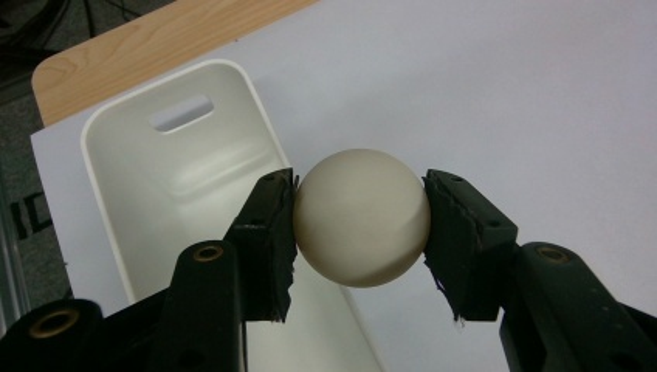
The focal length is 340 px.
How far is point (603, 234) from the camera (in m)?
0.244
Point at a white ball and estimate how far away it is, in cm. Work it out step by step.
Location: (338, 220)
Edge pixels: (293, 217), (429, 217)
Apparent span = 429 - 293 = 136 px
True span ≈ 3.8 cm
Depth = focal length * true span / apparent span = 340 * 3.8 / 136 = 9.5 cm
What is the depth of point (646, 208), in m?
0.247
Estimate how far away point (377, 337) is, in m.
0.232
